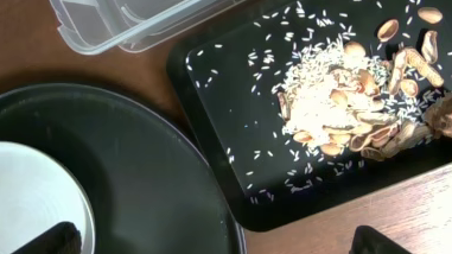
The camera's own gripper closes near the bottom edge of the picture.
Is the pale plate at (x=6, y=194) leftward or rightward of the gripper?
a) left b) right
a
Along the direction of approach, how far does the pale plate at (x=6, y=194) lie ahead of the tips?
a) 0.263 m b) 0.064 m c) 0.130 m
a
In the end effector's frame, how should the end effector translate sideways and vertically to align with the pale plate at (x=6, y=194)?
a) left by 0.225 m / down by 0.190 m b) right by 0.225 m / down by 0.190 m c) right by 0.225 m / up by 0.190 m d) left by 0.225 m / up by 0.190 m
a
